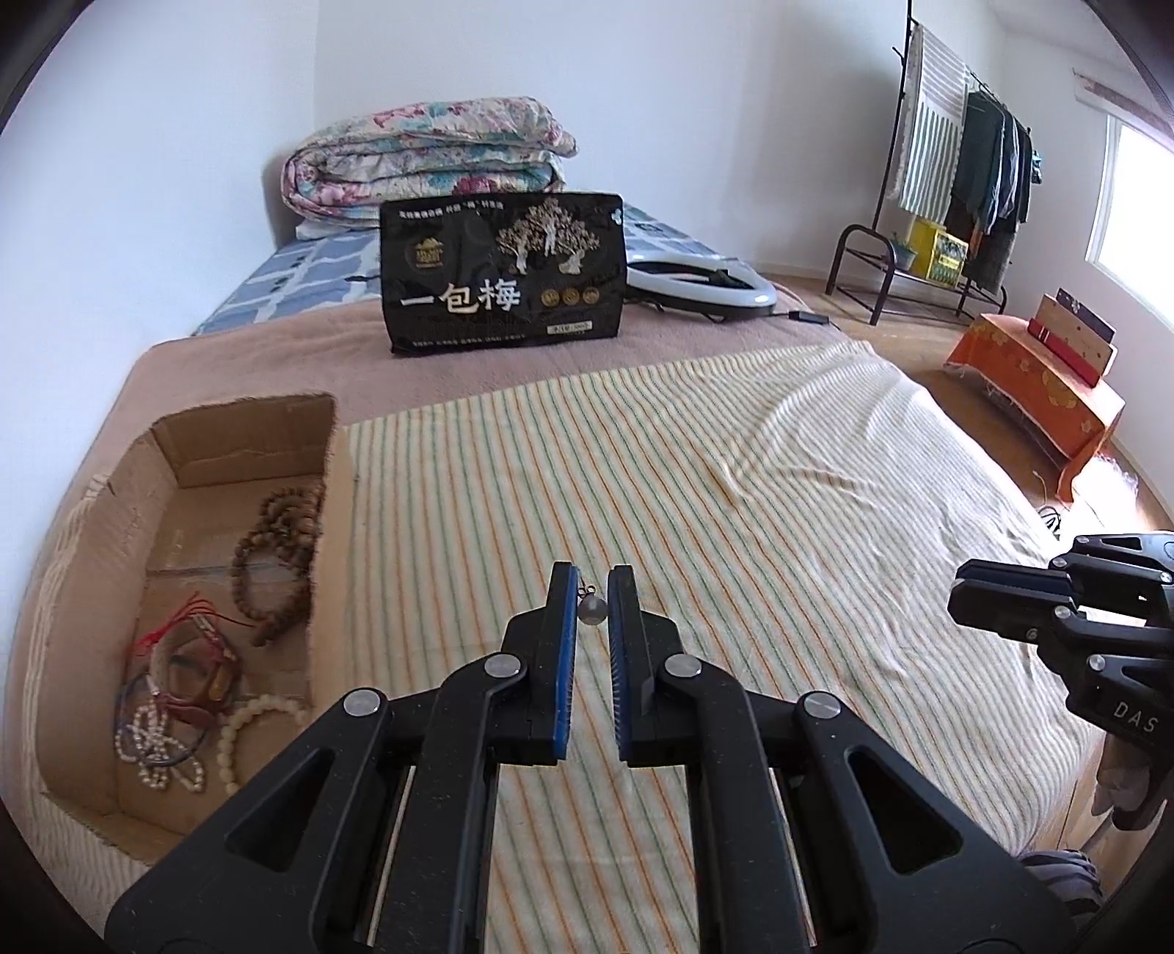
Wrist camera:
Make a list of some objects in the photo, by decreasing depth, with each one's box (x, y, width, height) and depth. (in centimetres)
1. yellow box: [908, 217, 61, 71], 152.1 cm
2. floral folded quilt: [282, 98, 295, 129], 78.6 cm
3. white ring light: [627, 250, 150, 63], 52.4 cm
4. black snack bag: [380, 193, 247, 161], 38.4 cm
5. brown wooden bead bracelet: [230, 484, 92, 162], 22.0 cm

